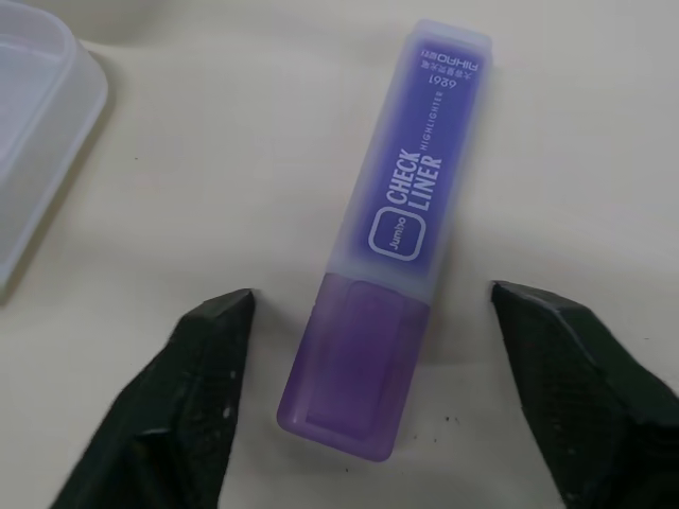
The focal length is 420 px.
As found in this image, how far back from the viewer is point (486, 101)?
0.12m

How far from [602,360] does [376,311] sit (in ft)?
0.15

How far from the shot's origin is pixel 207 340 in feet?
0.23

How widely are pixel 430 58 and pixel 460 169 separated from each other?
31 millimetres

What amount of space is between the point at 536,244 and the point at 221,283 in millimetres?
85

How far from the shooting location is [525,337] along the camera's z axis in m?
0.08

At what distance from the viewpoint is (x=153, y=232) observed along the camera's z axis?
0.12 metres

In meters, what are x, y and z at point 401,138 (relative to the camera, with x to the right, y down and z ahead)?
(0.017, -0.030, 0.107)

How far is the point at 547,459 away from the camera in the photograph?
0.245 feet

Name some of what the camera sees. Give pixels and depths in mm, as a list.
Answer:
- purple marker (397, 245): 100 mm

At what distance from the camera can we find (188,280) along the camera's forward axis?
0.11m

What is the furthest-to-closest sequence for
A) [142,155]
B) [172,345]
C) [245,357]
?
[142,155]
[245,357]
[172,345]

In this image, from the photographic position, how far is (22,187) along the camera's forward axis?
0.350ft

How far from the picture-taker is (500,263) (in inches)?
4.33

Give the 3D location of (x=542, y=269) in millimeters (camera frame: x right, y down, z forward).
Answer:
(55, 4, 110)

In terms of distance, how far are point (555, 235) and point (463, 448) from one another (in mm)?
61

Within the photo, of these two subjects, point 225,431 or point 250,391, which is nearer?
point 225,431

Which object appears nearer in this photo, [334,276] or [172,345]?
[172,345]
